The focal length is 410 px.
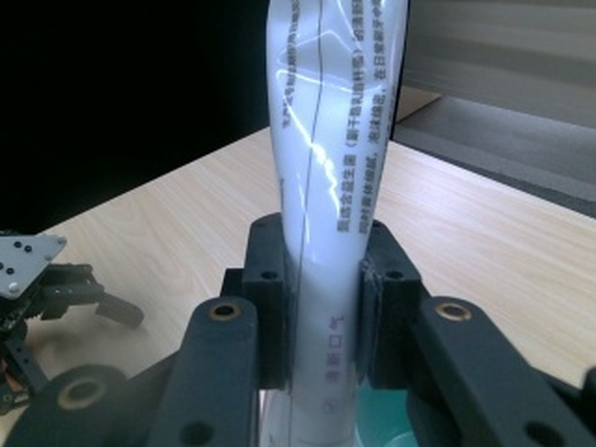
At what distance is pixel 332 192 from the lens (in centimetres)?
7.9

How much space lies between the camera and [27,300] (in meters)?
0.298

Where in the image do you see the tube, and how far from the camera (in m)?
[332,187], 0.079 m

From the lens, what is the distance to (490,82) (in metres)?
1.511

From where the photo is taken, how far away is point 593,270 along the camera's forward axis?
0.359 meters

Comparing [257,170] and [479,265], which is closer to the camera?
[479,265]

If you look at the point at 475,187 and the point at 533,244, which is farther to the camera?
the point at 475,187

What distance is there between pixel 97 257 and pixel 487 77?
151.4cm

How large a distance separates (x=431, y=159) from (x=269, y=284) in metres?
0.499

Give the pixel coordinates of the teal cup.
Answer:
[384,419]

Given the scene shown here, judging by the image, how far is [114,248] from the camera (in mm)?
469

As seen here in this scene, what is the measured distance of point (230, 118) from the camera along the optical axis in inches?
33.63

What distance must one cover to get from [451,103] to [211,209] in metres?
2.006

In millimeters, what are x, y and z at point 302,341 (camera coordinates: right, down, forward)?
(1, 25, 86)

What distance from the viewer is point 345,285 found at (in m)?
0.083

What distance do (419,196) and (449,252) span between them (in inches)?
3.74

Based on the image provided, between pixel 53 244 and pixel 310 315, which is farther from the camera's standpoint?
pixel 53 244

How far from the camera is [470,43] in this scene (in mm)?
1487

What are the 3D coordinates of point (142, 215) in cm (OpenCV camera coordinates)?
(-20.2, -1.1, 51.6)
